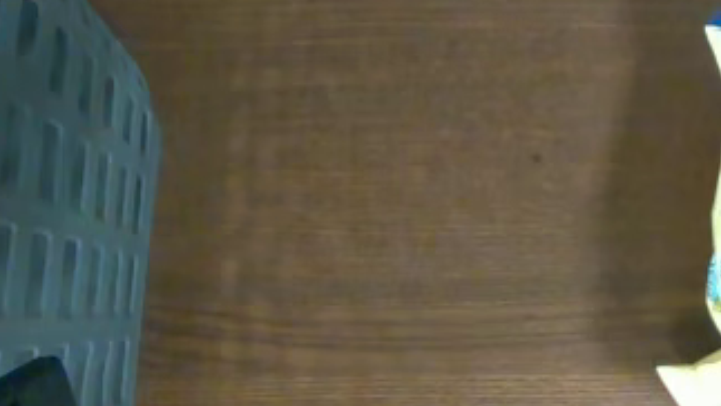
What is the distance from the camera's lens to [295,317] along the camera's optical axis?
38.1 cm

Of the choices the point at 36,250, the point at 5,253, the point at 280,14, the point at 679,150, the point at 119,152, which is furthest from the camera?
the point at 280,14

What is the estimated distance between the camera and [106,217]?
0.322 m

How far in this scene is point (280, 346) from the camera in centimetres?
37.9

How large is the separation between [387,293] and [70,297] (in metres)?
0.150

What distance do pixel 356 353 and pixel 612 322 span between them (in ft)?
0.423

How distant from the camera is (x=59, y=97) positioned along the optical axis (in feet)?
0.867

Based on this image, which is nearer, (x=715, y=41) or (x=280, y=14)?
(x=715, y=41)

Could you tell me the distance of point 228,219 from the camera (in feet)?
1.295

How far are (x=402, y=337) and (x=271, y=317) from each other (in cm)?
6.8

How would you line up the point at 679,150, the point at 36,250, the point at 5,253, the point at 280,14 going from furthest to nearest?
1. the point at 280,14
2. the point at 679,150
3. the point at 36,250
4. the point at 5,253

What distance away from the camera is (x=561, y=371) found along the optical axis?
1.169 ft

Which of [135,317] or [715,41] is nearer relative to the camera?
[715,41]

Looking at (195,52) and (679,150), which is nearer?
(679,150)

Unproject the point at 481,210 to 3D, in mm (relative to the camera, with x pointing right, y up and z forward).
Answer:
(63, -4, 375)

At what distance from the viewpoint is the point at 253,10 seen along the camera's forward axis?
0.413 meters

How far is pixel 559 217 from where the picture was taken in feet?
1.209

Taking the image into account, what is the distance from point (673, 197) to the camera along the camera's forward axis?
1.184ft

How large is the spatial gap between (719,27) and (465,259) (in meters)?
0.172

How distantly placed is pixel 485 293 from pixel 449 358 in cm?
3.6

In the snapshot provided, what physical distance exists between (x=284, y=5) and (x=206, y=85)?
63 mm

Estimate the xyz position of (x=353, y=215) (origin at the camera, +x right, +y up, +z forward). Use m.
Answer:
(-0.002, -0.006, 0.385)

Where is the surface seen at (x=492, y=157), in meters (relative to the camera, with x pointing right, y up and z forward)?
(0.070, 0.024, 0.379)
